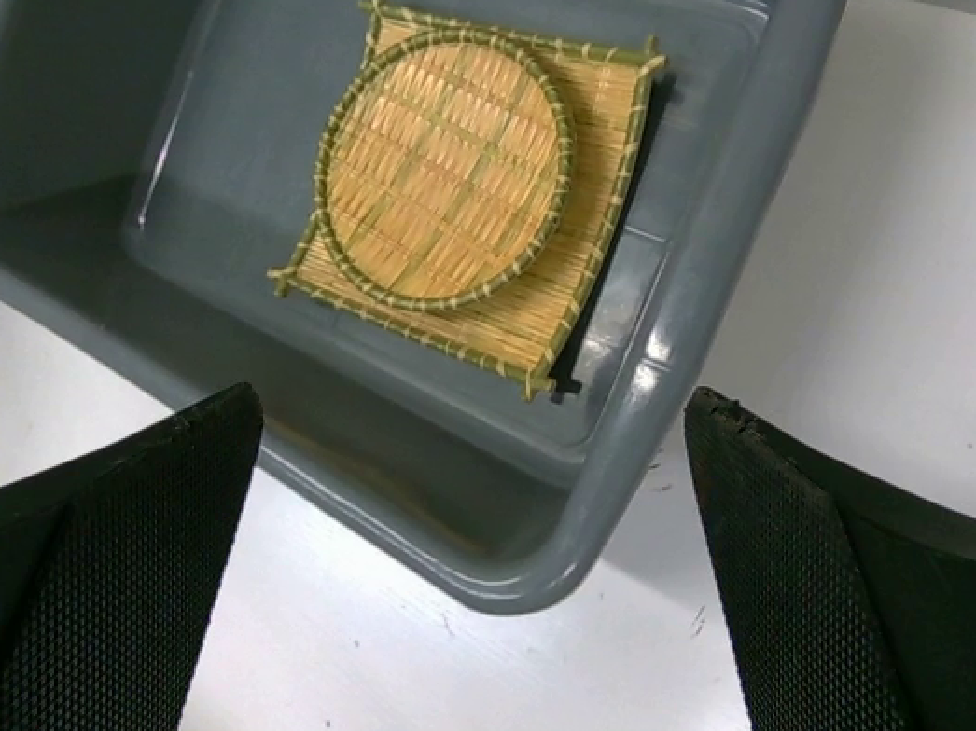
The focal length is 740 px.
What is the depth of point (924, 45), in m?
0.392
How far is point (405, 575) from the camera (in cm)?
48.6
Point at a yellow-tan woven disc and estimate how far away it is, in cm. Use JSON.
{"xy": [448, 144], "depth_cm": 46.3}
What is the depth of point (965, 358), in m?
0.372
